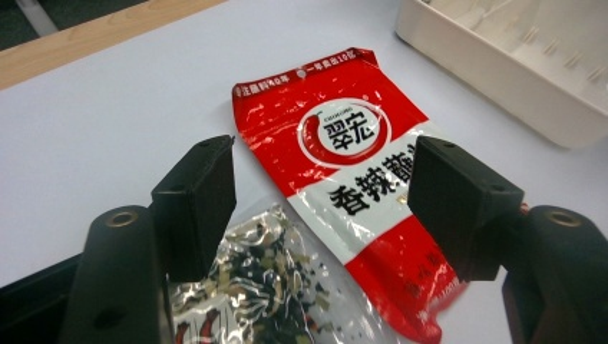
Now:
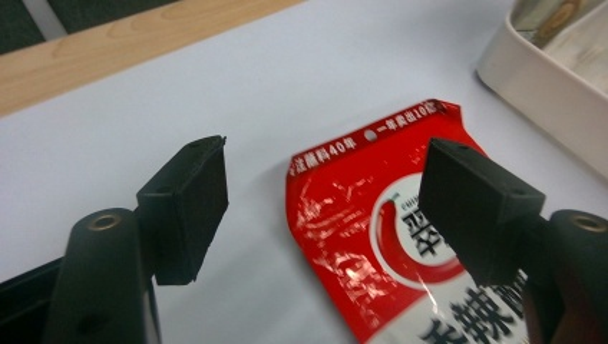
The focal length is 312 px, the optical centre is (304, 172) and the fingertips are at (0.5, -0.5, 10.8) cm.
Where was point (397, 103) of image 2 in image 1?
[325, 52]
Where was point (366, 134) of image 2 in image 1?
[298, 72]
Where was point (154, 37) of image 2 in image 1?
[143, 22]
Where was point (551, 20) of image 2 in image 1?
out of view
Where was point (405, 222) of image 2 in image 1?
[325, 129]
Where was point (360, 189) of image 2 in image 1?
[292, 108]
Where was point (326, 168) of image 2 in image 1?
[265, 94]
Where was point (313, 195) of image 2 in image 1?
[255, 111]
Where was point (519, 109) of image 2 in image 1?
[426, 54]
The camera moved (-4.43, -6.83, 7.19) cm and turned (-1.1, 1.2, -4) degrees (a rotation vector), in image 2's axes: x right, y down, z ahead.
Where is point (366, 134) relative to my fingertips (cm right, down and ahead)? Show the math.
Match in image 1: (298, 72)
Lens distortion: small
Corrected for the turn = (298, 72) rotated by (1.1, -1.2, 4) degrees = (299, 65)
Parallax in y = 65 - 134 = -69 px
Pixels from centre = 65 - 172 = -107 px
Depth = (focal length × move down - pixels from centre × move ahead) / parallax = (312 × (-6.83) - (-107) × 7.19) / (-69) = (-2130.96 - (-769.33)) / (-69) = -1361.63 / (-69) = 19.7 cm
Right of the camera = (x - centre x) × depth / focal length = (366 - 304) × 19.7 / 312 = 3.9 cm
Down from the camera = (y - centre y) × depth / focal length = (134 - 172) × 19.7 / 312 = -2.4 cm
Offset = (right, down, depth) - fingertips = (3.9, -2.4, 19.7) - (0.5, -0.5, 10.8) = (3.4, -1.9, 8.9) cm
Between the fingers? no
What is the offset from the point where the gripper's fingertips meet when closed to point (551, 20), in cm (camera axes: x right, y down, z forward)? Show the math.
Match in image 1: out of view, so can't triangulate
Estimated depth ≈ 22.6 cm
Right of the camera ≈ 18.1 cm
Down from the camera ≈ -11.1 cm
Offset = (right, down, depth) - fingertips = (18.1, -11.1, 22.6) - (0.5, -0.5, 10.8) = (17.6, -10.6, 11.8) cm
Between the fingers? no
